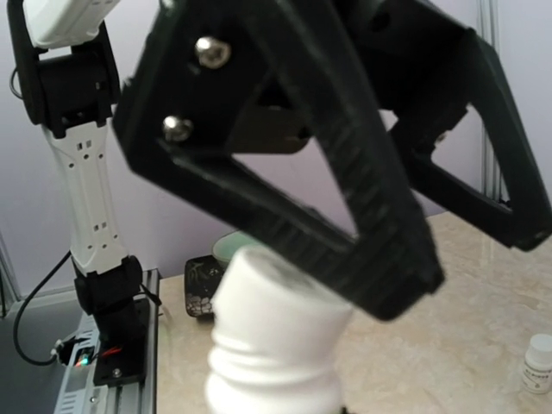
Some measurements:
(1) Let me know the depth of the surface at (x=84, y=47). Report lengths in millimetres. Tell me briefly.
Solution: Its depth is about 408 mm.
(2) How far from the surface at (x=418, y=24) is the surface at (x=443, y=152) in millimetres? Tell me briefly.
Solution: Around 822 mm, point to point.
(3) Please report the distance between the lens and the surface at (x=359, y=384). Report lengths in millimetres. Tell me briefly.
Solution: Maybe 477 mm.
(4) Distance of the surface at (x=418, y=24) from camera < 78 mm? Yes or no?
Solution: No
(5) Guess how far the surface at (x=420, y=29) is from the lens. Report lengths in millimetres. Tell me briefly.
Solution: Estimated at 136 mm.
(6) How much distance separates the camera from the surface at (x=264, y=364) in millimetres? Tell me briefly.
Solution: About 73 mm.
